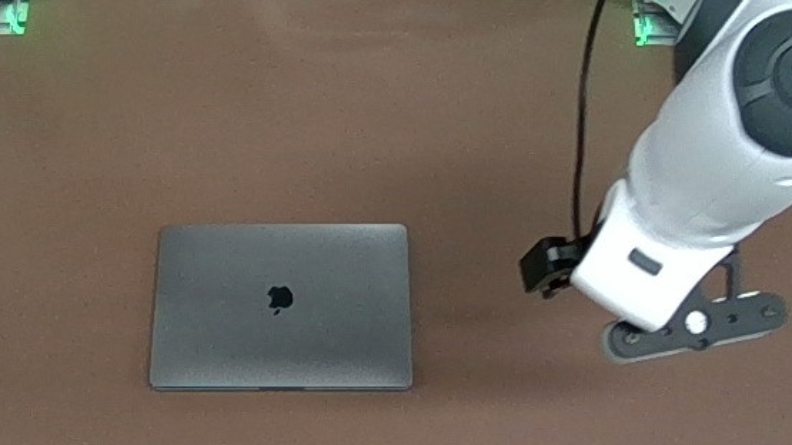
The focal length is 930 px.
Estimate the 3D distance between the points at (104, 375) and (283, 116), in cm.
40.9
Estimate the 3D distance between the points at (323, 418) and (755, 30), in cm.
71.5
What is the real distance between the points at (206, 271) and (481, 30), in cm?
50.5
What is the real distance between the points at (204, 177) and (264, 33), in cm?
21.9
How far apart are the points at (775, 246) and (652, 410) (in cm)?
27.2
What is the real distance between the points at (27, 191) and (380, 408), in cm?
52.4
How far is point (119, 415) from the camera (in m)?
1.084
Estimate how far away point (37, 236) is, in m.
1.158
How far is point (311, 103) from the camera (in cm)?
121.2
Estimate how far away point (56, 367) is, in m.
1.102
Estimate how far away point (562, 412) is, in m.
1.083
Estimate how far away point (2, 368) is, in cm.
110.2
